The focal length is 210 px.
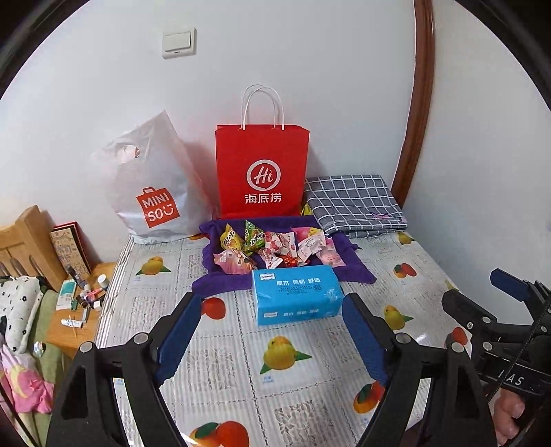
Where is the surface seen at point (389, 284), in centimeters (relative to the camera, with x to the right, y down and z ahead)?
(27.8, 10.9, 43.6)

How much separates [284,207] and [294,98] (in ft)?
1.033

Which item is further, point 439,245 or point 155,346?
point 439,245

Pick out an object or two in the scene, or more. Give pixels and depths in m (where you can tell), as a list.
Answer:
- blue tissue pack [296, 294]: 0.342 m
- folded grey checked cloth [355, 206]: 0.615 m
- red paper bag [262, 172]: 0.498 m
- low wooden side table [79, 309]
- white Miniso plastic bag [152, 193]: 0.421 m
- purple cloth [214, 284]: 0.388 m

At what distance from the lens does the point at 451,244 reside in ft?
1.783

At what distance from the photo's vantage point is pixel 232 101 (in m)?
0.463

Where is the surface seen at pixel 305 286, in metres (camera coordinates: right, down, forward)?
(0.059, 0.083, 0.355)

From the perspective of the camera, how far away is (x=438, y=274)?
1.474 feet

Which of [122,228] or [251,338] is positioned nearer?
[251,338]

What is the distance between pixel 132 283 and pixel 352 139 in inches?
29.39

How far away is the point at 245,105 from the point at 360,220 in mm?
450

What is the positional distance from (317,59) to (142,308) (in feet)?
2.443

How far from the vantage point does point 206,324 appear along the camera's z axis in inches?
13.54

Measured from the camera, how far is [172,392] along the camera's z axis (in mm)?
232

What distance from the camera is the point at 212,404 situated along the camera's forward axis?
229mm

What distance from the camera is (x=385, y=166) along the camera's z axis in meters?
0.693

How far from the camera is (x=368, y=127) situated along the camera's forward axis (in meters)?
0.582

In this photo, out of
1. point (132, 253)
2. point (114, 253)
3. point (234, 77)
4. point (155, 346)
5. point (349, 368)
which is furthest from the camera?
point (114, 253)
